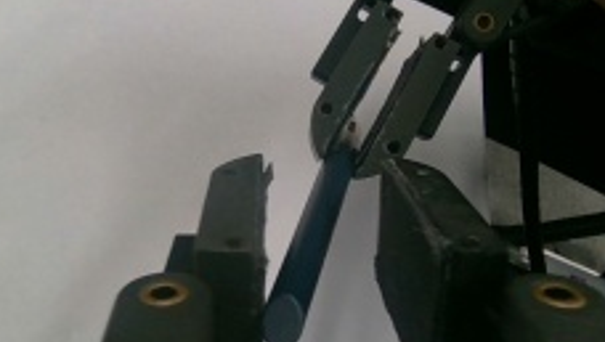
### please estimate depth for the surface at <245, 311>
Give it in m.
~0.077 m

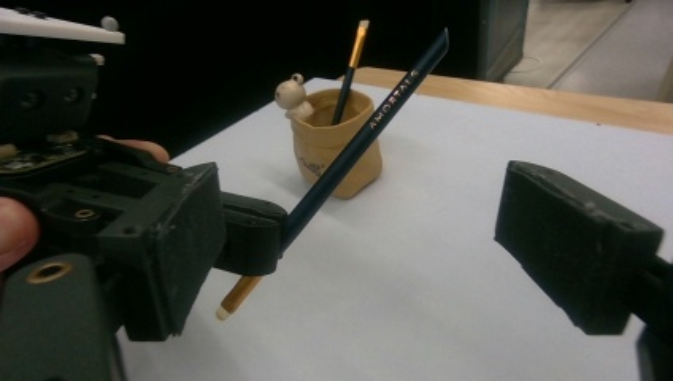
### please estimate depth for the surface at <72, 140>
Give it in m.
~0.158 m

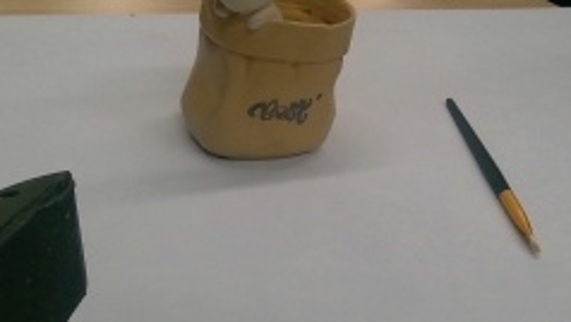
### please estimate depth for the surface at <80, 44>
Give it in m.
~0.365 m

